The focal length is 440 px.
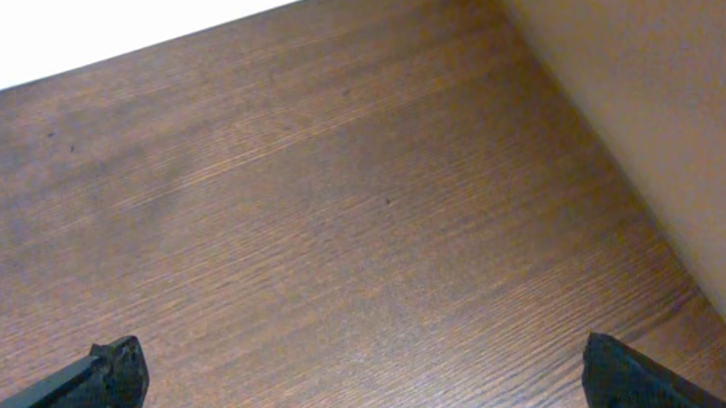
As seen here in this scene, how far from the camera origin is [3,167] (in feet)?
1.109

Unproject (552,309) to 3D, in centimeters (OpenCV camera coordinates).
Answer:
(15.0, 8.4, 34.6)

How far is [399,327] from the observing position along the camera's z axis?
32.8cm

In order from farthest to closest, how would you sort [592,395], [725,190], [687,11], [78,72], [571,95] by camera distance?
[571,95] > [78,72] > [725,190] > [687,11] > [592,395]

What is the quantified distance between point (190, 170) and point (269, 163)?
6.5 centimetres

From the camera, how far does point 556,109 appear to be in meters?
0.416

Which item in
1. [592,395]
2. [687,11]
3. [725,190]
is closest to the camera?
[592,395]

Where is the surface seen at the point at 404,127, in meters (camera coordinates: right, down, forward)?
(0.037, -0.068, 0.390)

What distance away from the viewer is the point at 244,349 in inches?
12.23

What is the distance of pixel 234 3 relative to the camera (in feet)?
1.289

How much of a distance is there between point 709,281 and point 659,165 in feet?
0.340

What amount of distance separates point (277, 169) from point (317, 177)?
34 mm

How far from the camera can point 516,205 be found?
37.5 cm

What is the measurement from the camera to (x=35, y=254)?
0.318 m

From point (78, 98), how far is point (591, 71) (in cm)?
45.4

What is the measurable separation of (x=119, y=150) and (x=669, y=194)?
461 millimetres

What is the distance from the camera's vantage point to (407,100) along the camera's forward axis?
1.314 ft

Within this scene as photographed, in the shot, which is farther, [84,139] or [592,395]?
[84,139]

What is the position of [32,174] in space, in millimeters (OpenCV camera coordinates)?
(-264, -24, 338)

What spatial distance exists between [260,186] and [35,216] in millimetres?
173

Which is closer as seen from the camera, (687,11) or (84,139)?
(687,11)

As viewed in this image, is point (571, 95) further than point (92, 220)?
Yes

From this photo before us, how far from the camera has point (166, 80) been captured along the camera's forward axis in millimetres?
381
